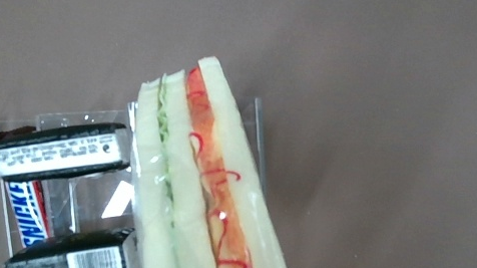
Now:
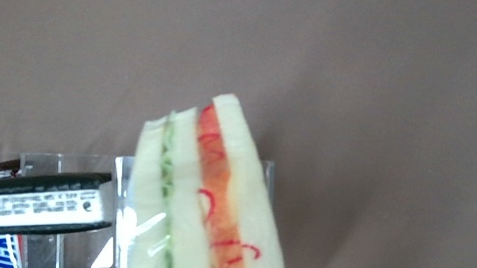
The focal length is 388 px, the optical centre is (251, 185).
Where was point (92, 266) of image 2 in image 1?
[103, 216]
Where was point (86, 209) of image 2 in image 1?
[106, 151]
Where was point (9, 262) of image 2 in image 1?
[30, 218]
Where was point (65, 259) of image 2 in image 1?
[79, 213]
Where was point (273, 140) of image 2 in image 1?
[256, 92]
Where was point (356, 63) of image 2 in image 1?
[326, 16]
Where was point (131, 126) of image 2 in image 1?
[126, 89]
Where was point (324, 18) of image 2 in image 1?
out of view
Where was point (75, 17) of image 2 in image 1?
out of view
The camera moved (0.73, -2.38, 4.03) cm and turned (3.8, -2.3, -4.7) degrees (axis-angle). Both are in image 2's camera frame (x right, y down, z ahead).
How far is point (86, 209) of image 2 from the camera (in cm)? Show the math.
Match in image 1: (106, 151)
Lens distortion: small
Without the rotation = (106, 151) rotated by (-3.8, 2.3, 4.7) degrees = (126, 166)
Disparity in y = 166 - 209 = -43 px
Pixels from centre = 166 - 185 = -19 px
Depth = (focal length * move down - pixels from centre * move ahead) / disparity = (388 * (-2.38) - (-19) * 4.03) / (-43) = (-923.44 - (-76.57)) / (-43) = -846.87 / (-43) = 19.7 cm
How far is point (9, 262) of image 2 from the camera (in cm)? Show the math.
Match in image 1: (30, 218)
Lens distortion: small
Without the rotation = (30, 218) rotated by (-3.8, 2.3, 4.7) degrees = (46, 226)
Disparity in x = 46 - 9 = 37 px
Pixels from centre = 46 - 251 = -205 px
Depth = (focal length * move right - pixels from centre * move ahead) / disparity = (388 * 0.73 - (-205) * 4.03) / 37 = (283.24 - (-826.15)) / 37 = 1109.39 / 37 = 30.0 cm
